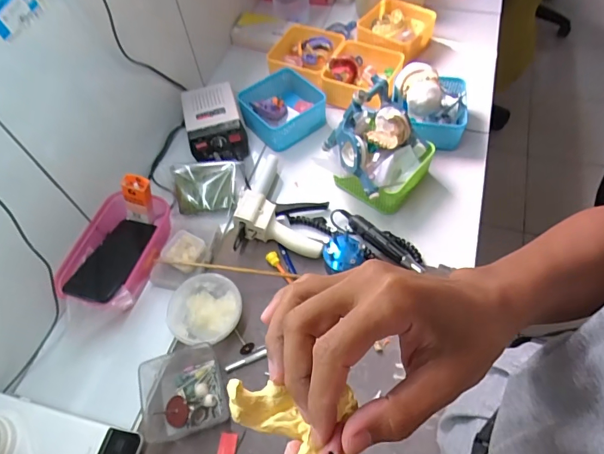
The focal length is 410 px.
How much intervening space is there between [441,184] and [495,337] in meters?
0.526

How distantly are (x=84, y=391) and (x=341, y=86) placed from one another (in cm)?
68.3

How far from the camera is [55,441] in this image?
0.475m

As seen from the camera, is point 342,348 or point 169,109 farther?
point 169,109

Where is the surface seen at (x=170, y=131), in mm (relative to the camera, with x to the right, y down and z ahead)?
(-259, -187, 800)

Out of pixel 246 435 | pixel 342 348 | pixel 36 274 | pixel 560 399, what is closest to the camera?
pixel 342 348

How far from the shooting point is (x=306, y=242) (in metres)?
0.644

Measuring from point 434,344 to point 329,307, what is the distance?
0.055 m

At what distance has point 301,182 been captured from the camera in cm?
74.8

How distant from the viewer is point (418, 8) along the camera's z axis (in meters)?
0.924

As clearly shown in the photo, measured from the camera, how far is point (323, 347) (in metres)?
0.192

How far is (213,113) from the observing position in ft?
2.399

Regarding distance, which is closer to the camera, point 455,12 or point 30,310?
point 30,310

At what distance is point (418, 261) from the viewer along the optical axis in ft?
2.063

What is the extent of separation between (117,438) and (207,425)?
0.104 metres

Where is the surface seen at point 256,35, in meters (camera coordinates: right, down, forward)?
(-0.107, -0.446, 0.949)

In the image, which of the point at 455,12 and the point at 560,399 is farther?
the point at 455,12

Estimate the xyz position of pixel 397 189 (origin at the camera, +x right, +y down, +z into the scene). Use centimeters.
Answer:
(14.9, -5.9, 64.3)

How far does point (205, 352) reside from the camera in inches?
22.42

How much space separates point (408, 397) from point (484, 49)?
3.271ft

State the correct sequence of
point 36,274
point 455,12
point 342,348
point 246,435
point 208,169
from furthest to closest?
1. point 455,12
2. point 208,169
3. point 36,274
4. point 246,435
5. point 342,348

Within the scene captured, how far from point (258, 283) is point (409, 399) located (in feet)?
1.441

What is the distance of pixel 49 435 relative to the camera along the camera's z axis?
47.9 centimetres
